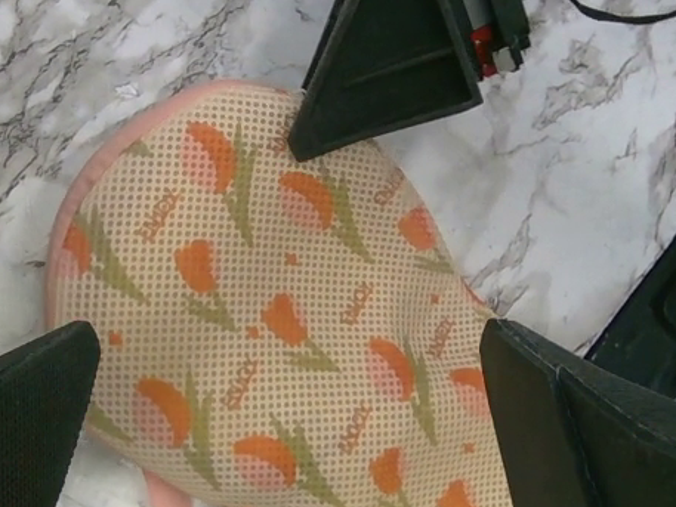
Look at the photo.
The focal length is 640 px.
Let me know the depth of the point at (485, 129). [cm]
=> 36.4
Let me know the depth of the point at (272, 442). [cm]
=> 26.2
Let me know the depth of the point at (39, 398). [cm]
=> 11.4
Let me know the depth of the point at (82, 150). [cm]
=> 29.2
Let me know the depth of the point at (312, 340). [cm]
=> 27.5
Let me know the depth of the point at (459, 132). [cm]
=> 35.8
